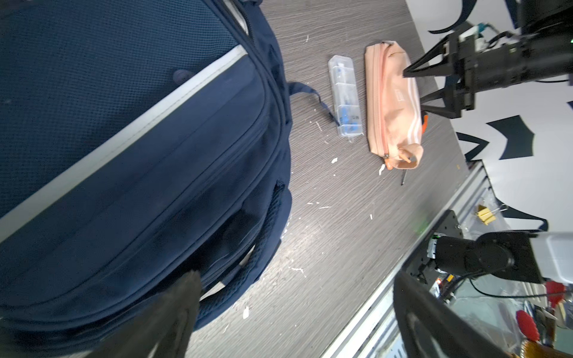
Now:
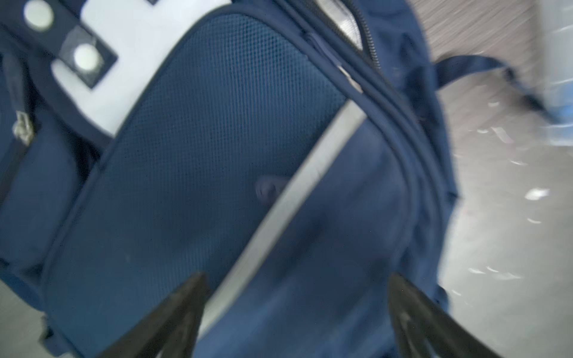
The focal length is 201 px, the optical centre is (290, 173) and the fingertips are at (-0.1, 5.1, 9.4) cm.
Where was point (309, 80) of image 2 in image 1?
[217, 30]
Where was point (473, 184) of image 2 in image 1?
[306, 149]
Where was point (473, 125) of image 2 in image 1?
[305, 117]
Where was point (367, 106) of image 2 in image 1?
[248, 50]
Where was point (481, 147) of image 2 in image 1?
[310, 129]
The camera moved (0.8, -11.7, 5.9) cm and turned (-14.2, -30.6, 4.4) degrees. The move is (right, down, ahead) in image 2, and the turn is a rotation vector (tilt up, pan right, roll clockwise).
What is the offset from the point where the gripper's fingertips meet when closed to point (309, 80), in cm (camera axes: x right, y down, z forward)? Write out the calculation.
Match in image 1: (217, 30)
Lens distortion: small, but non-square pixels can throw off triangulation
Estimated depth ≈ 9.6 cm
Right of the camera ≈ 0.9 cm
Down from the camera ≈ -4.1 cm
Offset = (right, down, depth) - fingertips = (0.9, -4.1, 9.6) - (-0.1, 5.1, 9.4) = (1.0, -9.2, 0.2) cm
Is that point where the fingertips would close? no
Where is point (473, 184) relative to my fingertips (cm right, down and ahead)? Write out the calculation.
Match in image 1: (306, 149)
Lens distortion: small
With the camera's turn undone = (306, 149) rotated by (14.2, 30.6, -4.4) degrees = (433, 76)
Shift in y = 76 - 184 = -108 px
Pixels from centre = 76 - 173 = -97 px
Depth = (focal length × move down - pixels from centre × move ahead) / shift = (201 × (-11.7) - (-97) × 5.9) / (-108) = (-2351.7 - (-572.3)) / (-108) = -1779.4 / (-108) = 16.5 cm
Right of the camera = (x - centre x) × depth / focal length = (473 - 290) × 16.5 / 201 = 15.0 cm
Down from the camera = (y - centre y) × depth / focal length = (184 - 173) × 16.5 / 201 = 0.9 cm
Offset = (right, down, depth) - fingertips = (15.0, 0.9, 16.5) - (-0.1, 5.1, 9.4) = (15.1, -4.2, 7.1) cm
Is that point where the fingertips would close? no
